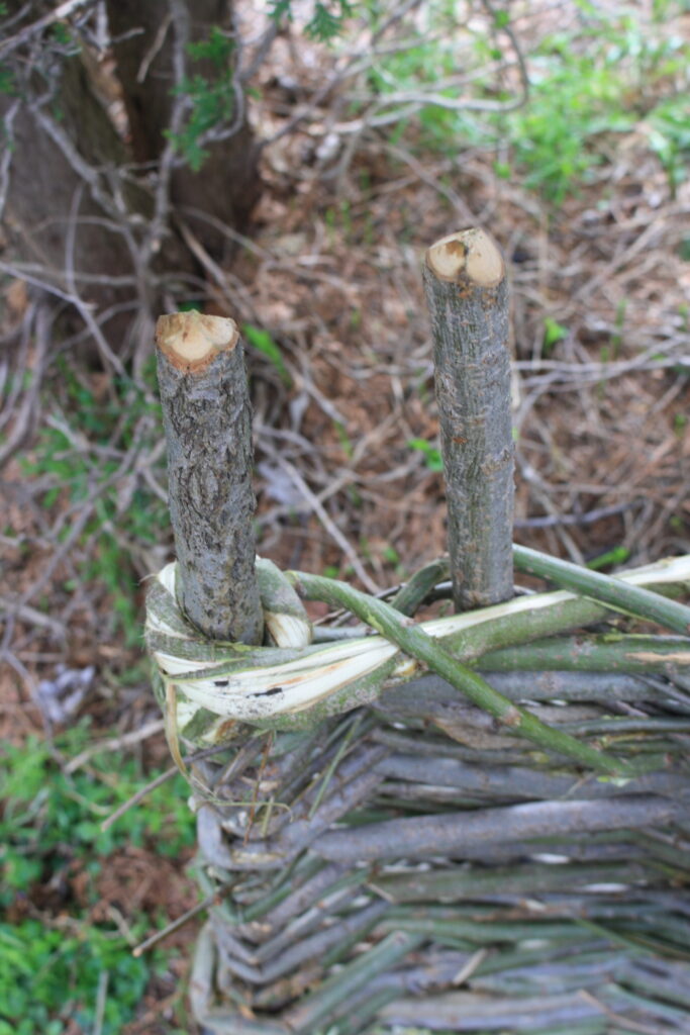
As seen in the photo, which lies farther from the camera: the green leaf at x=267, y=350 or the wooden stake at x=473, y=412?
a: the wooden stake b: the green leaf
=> b
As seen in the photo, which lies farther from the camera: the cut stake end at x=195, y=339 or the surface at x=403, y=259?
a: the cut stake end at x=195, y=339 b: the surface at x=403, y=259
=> b
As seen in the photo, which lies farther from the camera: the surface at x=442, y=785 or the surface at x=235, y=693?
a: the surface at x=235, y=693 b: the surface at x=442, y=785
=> b
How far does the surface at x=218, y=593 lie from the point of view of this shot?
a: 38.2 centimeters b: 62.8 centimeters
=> b
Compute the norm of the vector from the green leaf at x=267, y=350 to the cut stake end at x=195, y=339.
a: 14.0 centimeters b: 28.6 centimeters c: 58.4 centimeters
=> c
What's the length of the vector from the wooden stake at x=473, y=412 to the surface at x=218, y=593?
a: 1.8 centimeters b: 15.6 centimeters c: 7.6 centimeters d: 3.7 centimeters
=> b
